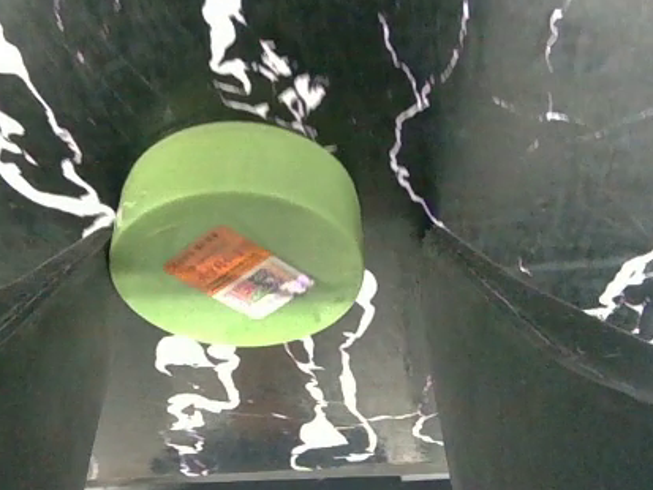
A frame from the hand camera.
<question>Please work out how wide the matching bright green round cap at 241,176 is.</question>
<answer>4.5cm.</answer>
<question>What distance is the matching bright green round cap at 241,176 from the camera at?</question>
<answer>12.0cm.</answer>
